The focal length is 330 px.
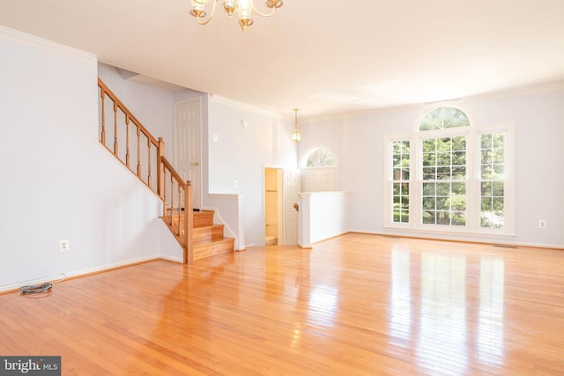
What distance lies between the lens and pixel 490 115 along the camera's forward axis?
6.27 meters

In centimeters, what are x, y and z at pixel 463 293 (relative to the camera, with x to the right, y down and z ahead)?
(194, 113, 353)

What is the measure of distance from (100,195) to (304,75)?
3395 mm

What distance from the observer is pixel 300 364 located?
2123mm

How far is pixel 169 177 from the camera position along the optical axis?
648cm

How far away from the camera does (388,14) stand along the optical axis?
10.8ft

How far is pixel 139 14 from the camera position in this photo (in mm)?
3266

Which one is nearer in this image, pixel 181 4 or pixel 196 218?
pixel 181 4

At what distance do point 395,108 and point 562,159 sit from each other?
3.07 metres

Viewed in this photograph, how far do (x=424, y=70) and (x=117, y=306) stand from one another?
5.01 metres

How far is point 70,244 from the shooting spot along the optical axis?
163 inches

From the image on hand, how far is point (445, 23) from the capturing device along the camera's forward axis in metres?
3.47

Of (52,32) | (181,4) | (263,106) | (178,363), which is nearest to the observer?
(178,363)

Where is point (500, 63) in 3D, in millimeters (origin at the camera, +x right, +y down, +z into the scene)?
(3088, -1752, 4648)

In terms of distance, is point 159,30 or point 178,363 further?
point 159,30

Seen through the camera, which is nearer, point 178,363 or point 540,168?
point 178,363

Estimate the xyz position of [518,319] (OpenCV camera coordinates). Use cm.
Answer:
(203, 113, 283)

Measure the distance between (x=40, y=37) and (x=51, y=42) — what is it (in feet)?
0.43

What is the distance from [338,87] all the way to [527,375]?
15.6ft

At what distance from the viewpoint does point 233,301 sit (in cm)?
331

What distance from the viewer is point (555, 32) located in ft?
12.1

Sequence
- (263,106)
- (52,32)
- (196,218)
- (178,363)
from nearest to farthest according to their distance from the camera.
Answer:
(178,363) < (52,32) < (196,218) < (263,106)

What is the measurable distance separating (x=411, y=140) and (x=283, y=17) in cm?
473
